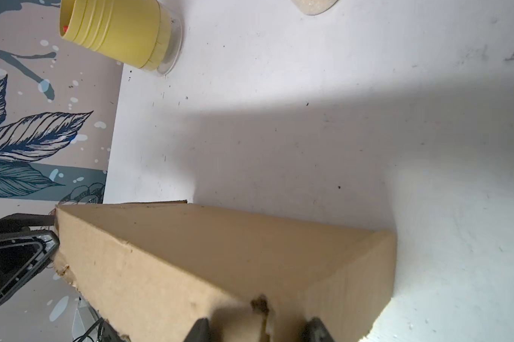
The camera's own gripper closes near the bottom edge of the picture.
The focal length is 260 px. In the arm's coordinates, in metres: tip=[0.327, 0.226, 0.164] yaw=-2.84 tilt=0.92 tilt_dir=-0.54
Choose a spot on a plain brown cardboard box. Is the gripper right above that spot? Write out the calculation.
Plain brown cardboard box: pixel (165, 264)
Going straight down, the gripper lands at: (256, 331)
Error right in the image ≈ -0.040 m
Error up in the image ≈ 0.021 m
Image right, in the arm's axes = (cos(yaw), sin(yaw)) = (cos(-2.84), sin(-2.84)) = (-0.955, -0.297)
Image up, in the arm's axes = (-sin(yaw), cos(yaw)) = (0.297, -0.955)
Move = error right × image right + error up × image up = -0.040 × (-0.955, -0.297) + 0.021 × (0.297, -0.955) = (0.044, -0.008) m
New position = tip + move = (0.327, 0.226) + (0.044, -0.008) = (0.371, 0.218) m
Distance to move = √(0.044² + (-0.008)²) = 0.045 m
Lined up (within 0.02 m)? 0.045 ≥ 0.02, so no
